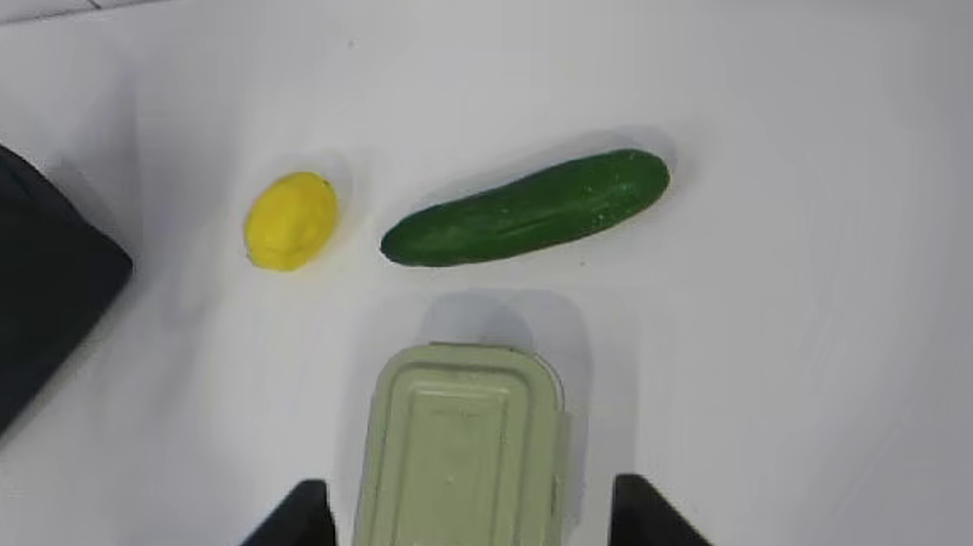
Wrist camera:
how wide would u say the cucumber seen at <580, 198> is
Report lengths in cm.
Answer:
A grasp on the cucumber seen at <580, 198> requires a jaw opening of about 4.2 cm.
How wide is the lemon seen at <293, 218> from the gripper's point of view? Report lengths in cm.
Answer:
The true width of the lemon seen at <293, 218> is 6.9 cm.
Distance of the cucumber seen at <580, 198> from the lens? Report lengths in cm.
Answer:
The range from the camera to the cucumber seen at <580, 198> is 47.9 cm.
The cucumber seen at <580, 198> — real length? Report lengths in cm.
Answer:
Along its longest axis, the cucumber seen at <580, 198> measures 17.3 cm.
